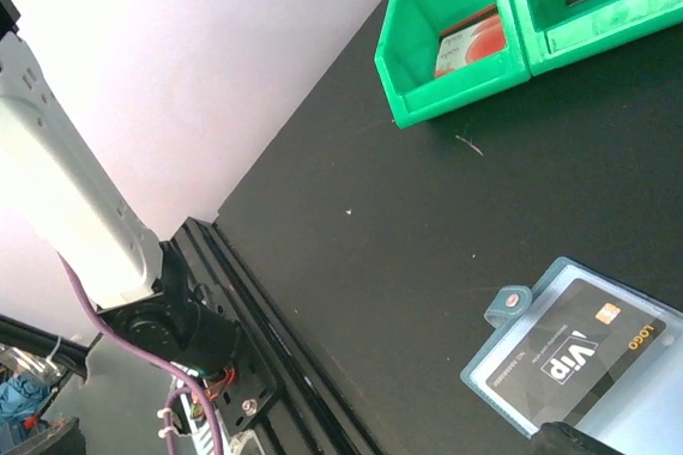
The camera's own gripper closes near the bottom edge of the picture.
Input: Camera-to-black credit card seen at x=580, y=346 range, in centimetres? No need to be exact. Say it as you would aloud.
Output: Twenty-six centimetres
Input: Determine the left-right offset of the black credit card seen at x=580, y=346 from the fingertips. [centimetres] No need to be exact. Say it as you would aloud.
Output: Sixteen centimetres right
